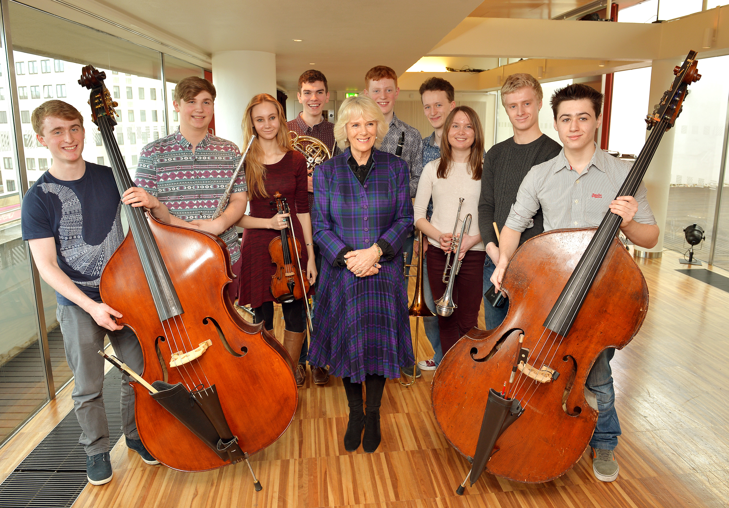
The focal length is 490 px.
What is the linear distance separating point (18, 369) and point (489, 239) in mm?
2793

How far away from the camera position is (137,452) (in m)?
2.51

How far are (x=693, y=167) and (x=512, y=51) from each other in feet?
9.78

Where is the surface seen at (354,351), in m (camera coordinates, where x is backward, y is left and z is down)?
(-2.31, 0.05, 0.46)

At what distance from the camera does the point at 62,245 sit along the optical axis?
2131 mm

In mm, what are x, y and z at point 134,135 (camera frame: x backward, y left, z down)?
(-4590, 2173, -1124)

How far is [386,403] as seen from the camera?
9.68 ft

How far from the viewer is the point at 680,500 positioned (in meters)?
2.14

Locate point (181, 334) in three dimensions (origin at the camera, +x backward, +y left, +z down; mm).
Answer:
(-1929, 725, 320)

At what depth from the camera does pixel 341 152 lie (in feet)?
9.59

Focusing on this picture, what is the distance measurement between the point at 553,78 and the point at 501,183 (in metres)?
8.22

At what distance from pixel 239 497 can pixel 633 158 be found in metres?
7.91

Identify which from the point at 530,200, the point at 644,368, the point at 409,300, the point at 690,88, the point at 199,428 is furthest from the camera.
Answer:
the point at 690,88

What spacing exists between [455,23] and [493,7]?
571 cm

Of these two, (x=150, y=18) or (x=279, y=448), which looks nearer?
(x=279, y=448)

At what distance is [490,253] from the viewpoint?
2451mm

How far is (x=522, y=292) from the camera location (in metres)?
1.96

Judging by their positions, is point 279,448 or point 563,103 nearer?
point 563,103

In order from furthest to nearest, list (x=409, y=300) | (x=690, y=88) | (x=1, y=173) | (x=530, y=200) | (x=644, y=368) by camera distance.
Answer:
(x=690, y=88) → (x=409, y=300) → (x=644, y=368) → (x=1, y=173) → (x=530, y=200)

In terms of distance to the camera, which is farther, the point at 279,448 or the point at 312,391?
the point at 312,391

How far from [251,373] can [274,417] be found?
23cm

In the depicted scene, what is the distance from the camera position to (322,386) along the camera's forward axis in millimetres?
3182

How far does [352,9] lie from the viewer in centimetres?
379
